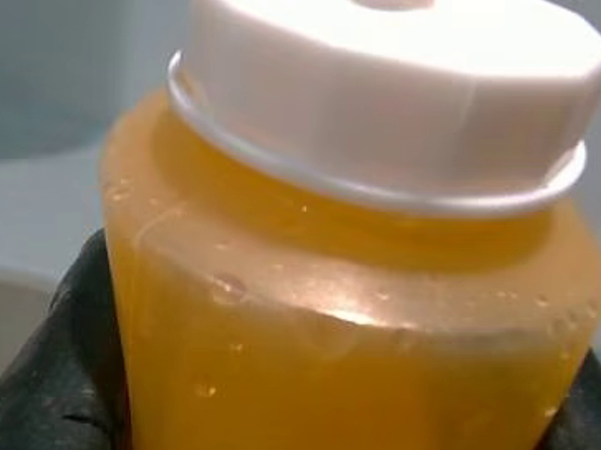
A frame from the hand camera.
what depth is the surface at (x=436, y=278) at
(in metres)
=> roughly 0.056 m
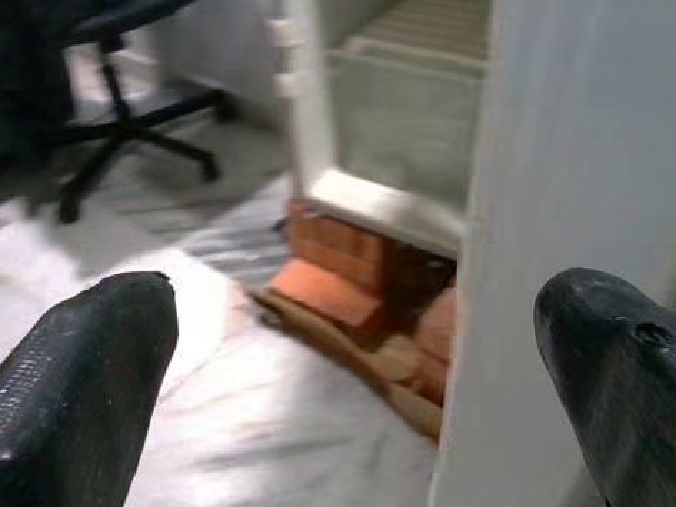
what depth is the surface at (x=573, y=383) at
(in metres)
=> roughly 0.088 m
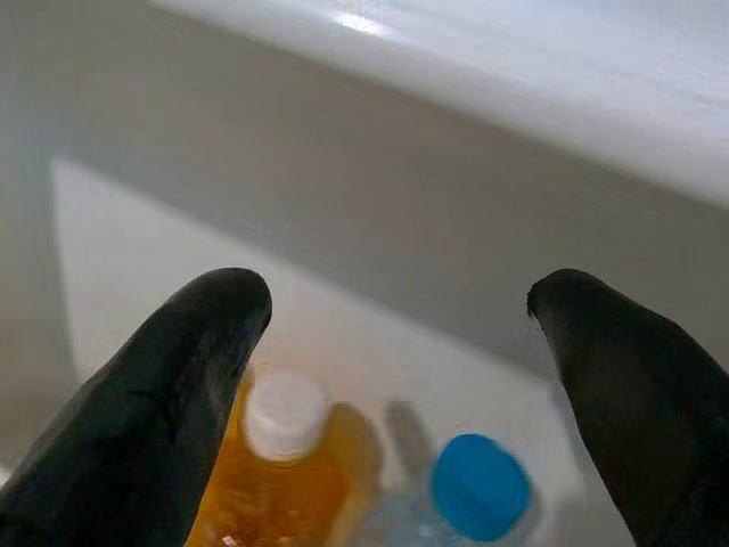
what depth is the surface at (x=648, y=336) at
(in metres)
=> roughly 0.071 m
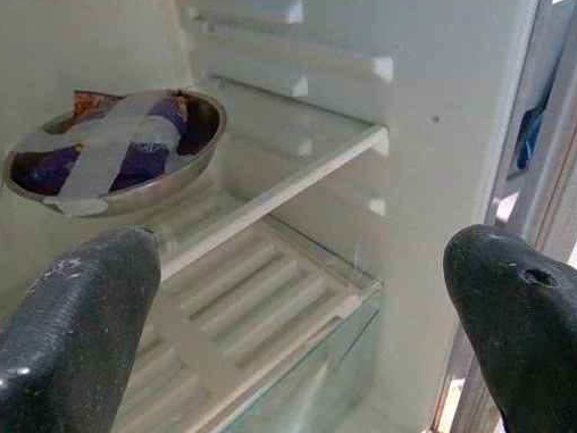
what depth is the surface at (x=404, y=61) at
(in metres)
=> roughly 0.328 m
